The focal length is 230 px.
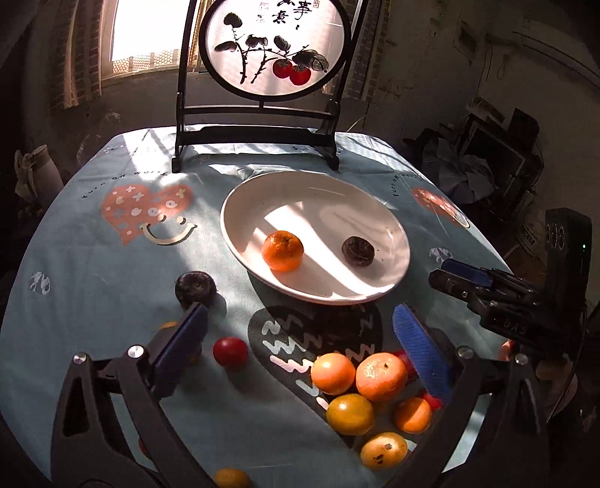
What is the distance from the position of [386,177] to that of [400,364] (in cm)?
44.9

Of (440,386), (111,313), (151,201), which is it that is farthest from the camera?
(151,201)

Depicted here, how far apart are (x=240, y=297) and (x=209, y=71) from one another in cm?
43.7

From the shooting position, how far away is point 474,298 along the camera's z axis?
13.8 centimetres

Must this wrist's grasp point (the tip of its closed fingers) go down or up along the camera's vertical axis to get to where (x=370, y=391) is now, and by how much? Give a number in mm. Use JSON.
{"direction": "down", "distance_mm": 86}

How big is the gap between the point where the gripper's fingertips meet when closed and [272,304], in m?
0.112

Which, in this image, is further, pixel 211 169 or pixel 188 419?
pixel 211 169

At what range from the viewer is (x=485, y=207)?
803 millimetres

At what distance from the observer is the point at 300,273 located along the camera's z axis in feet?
0.855

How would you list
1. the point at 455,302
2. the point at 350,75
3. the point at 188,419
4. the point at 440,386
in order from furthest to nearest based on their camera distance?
1. the point at 350,75
2. the point at 455,302
3. the point at 188,419
4. the point at 440,386

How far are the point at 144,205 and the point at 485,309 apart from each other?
41.6 centimetres

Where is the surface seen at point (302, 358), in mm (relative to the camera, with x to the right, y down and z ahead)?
(2, 114, 199)

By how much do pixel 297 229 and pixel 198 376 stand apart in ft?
0.732

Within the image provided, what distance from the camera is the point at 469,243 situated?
39.0 cm

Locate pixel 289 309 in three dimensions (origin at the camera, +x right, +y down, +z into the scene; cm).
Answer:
(-1.1, 7.4, 23.3)

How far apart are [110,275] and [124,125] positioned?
39.23 inches

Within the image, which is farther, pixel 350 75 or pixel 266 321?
pixel 350 75

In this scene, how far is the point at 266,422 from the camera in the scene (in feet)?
0.481

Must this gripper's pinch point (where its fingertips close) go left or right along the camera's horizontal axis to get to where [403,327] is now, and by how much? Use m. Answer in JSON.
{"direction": "right", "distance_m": 0.051}

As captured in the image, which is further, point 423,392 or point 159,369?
point 423,392

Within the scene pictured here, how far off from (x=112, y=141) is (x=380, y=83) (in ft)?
4.122

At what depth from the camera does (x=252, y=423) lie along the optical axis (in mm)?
143

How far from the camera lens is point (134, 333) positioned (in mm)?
169

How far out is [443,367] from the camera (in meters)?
0.062

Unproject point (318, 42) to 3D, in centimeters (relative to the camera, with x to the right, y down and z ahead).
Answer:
(3.7, -39.1, 33.8)

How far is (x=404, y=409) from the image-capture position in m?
0.150

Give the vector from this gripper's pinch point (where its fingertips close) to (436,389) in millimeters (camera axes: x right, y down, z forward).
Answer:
(52, 22, -69)
